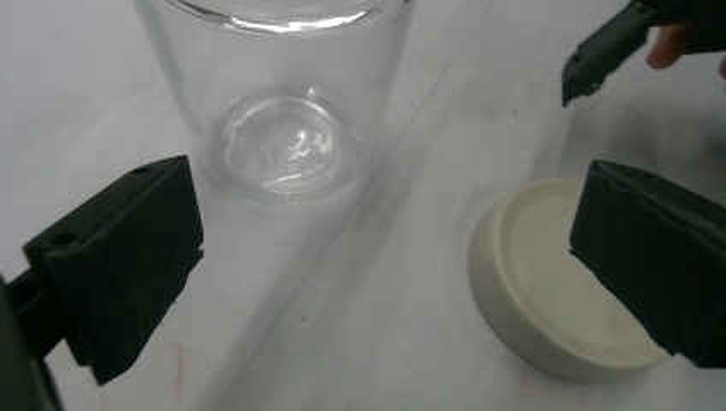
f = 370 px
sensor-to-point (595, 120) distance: 0.22 m
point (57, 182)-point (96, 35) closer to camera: Point (57, 182)
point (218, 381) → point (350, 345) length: 0.05 m
